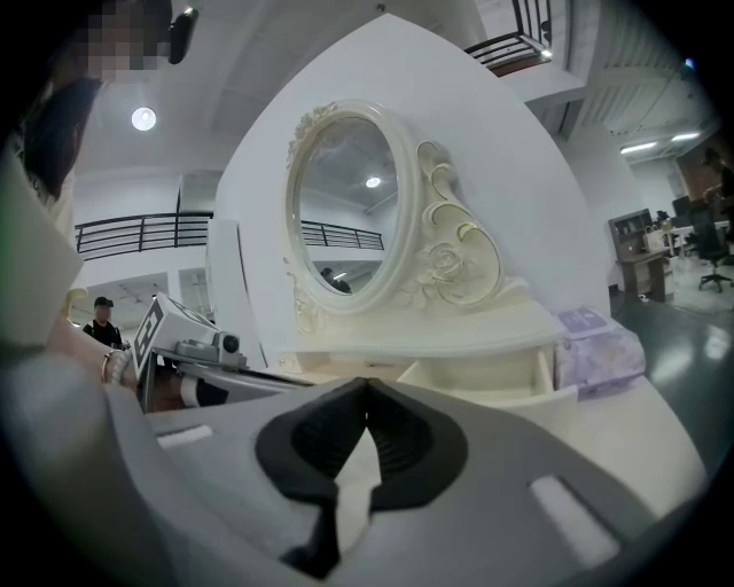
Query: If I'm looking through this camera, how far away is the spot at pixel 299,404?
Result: 64 millimeters
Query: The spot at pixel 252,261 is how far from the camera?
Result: 1065 millimeters
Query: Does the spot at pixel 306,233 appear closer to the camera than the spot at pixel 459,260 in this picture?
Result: No
